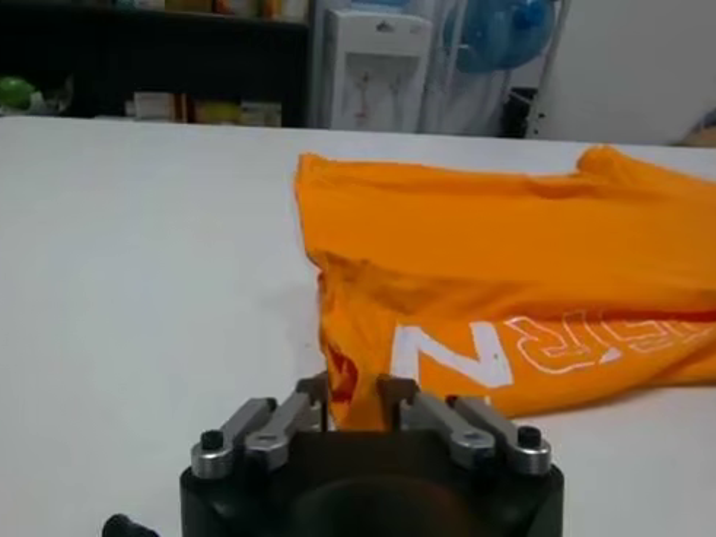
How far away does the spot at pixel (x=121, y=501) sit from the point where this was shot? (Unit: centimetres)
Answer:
16.8 centimetres.
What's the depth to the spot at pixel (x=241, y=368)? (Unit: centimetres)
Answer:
23.4 centimetres.
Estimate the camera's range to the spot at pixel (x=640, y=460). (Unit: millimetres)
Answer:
214 millimetres.
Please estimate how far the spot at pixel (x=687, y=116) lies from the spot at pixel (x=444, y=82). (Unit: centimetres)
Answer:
110.8 centimetres.
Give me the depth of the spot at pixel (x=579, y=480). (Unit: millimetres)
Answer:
201 millimetres.
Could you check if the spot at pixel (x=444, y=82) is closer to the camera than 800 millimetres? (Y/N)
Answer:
N.
